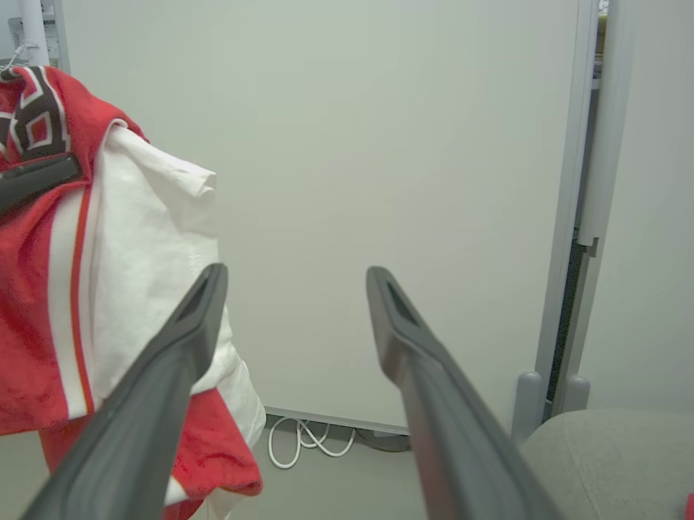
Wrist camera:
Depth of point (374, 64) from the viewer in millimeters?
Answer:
609
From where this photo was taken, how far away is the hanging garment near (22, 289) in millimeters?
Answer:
126
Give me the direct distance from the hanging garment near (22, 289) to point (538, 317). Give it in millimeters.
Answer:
748
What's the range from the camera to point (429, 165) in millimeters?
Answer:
643
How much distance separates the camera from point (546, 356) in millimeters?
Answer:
714
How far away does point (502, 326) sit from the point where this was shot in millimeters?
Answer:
706
